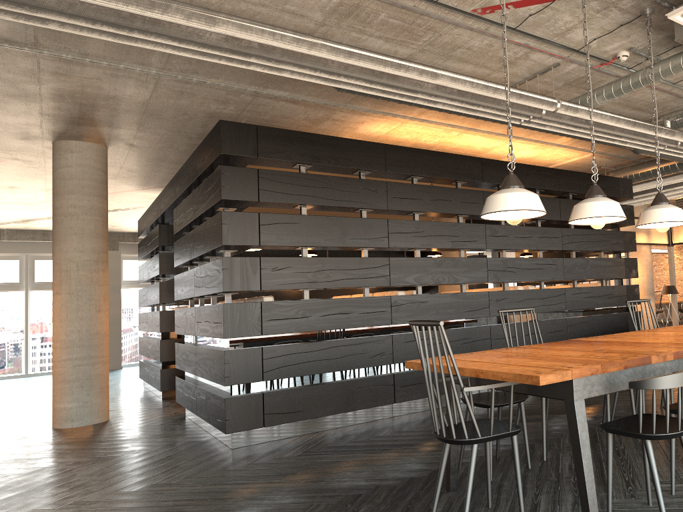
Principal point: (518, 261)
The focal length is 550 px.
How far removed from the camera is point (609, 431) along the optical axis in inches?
105

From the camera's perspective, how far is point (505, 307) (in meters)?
6.44

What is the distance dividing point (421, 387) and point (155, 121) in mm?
3828

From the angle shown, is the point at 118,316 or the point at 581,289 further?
the point at 118,316

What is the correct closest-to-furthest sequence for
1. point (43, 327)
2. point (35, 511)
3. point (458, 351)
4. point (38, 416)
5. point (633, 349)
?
point (633, 349), point (35, 511), point (458, 351), point (38, 416), point (43, 327)

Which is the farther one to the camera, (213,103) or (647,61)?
(213,103)

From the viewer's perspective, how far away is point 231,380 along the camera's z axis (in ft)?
15.0

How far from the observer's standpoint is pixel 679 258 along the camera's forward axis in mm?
18324

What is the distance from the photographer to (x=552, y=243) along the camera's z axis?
7009 mm

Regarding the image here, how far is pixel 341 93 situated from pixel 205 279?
2.12 meters

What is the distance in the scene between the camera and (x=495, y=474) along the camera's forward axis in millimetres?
3530

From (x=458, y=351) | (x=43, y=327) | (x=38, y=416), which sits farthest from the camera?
(x=43, y=327)

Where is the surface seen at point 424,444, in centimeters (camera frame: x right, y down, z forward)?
(-73, 144, 438)

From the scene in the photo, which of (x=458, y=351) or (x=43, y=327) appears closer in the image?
(x=458, y=351)

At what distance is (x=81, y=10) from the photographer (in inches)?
112

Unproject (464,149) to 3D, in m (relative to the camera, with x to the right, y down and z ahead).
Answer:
(-0.70, -1.48, 7.31)

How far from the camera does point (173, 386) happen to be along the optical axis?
738cm

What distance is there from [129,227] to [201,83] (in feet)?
30.7

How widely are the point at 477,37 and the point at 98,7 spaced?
7.66 ft

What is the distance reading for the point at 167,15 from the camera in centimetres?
294

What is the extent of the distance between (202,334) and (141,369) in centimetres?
488

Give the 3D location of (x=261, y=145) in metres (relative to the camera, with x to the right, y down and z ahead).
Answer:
(-2.25, -1.02, 4.86)

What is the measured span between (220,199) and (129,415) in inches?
140
